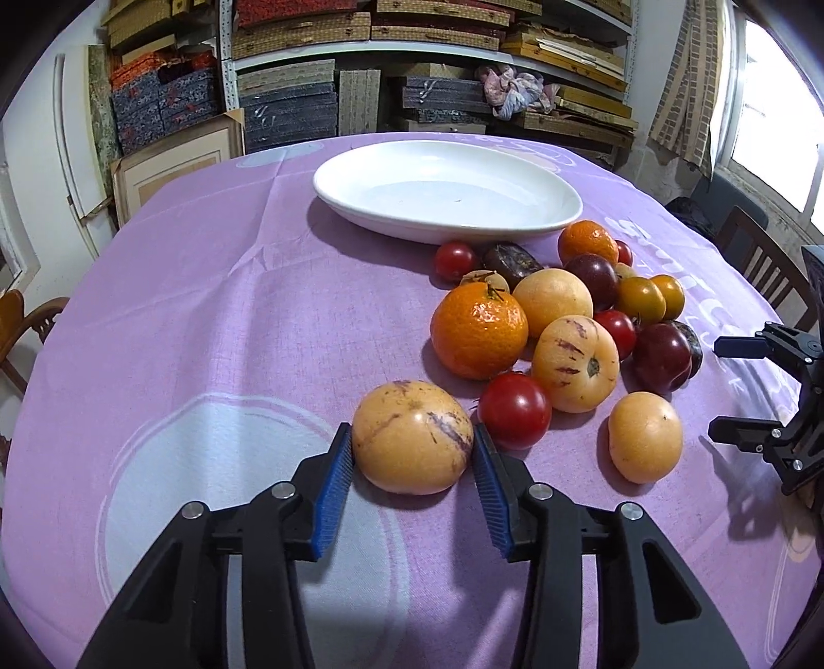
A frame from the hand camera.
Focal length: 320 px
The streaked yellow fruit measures 4.2 cm across.
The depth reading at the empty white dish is 29.8 cm.
